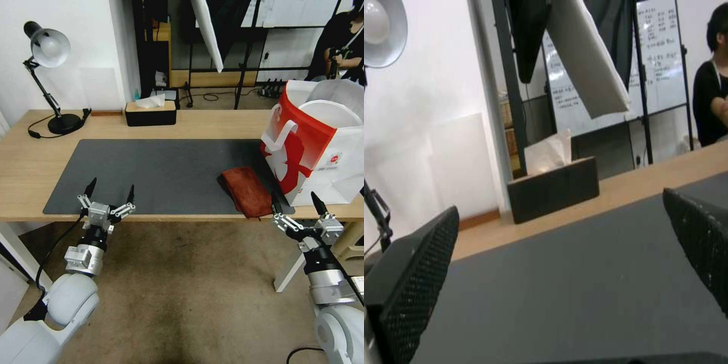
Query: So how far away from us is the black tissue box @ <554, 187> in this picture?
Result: 638 millimetres
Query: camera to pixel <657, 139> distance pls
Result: 3088 millimetres
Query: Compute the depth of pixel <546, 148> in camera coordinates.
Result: 649 millimetres
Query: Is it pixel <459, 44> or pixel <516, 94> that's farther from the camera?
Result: pixel <516, 94>
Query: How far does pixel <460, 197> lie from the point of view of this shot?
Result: 733 millimetres
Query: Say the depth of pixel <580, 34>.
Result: 974 millimetres
